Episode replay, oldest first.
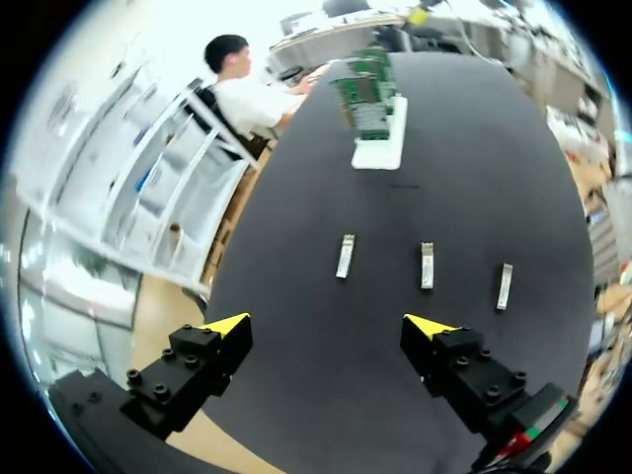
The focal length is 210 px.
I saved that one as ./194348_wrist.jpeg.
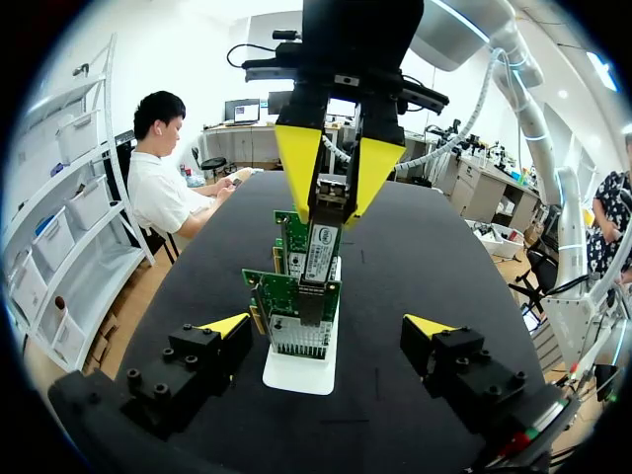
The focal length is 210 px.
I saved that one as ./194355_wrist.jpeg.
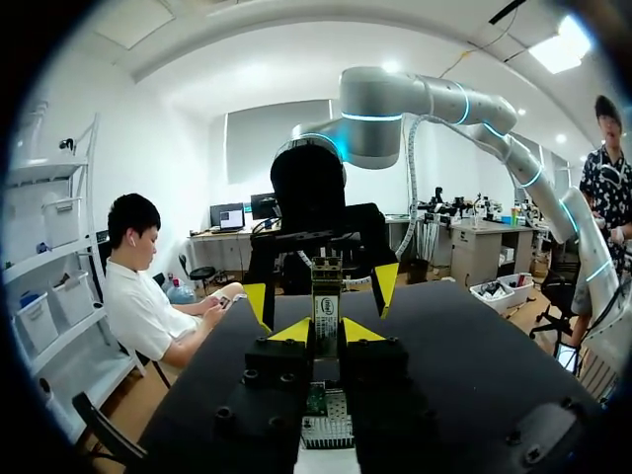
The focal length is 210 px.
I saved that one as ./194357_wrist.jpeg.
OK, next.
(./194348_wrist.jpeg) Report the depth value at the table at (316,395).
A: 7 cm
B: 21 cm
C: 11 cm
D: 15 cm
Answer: B: 21 cm
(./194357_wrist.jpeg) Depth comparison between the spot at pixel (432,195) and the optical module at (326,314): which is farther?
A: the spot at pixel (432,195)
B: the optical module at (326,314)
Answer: A: the spot at pixel (432,195)
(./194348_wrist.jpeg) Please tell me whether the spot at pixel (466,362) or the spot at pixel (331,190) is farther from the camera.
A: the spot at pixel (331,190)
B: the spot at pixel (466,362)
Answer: A: the spot at pixel (331,190)
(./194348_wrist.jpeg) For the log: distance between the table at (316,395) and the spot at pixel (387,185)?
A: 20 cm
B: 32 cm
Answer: B: 32 cm
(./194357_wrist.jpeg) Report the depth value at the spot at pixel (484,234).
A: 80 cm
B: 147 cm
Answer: B: 147 cm
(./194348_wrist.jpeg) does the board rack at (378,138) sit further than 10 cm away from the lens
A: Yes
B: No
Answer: A: Yes
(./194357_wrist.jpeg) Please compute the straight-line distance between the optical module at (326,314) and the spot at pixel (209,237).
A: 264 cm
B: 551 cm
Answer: A: 264 cm
